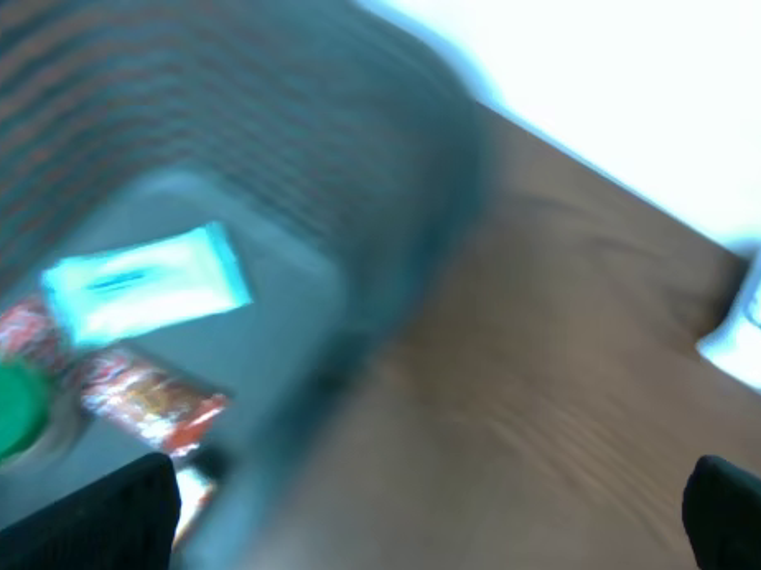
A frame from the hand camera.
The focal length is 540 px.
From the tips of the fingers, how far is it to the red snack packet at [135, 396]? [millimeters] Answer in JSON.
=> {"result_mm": 383}
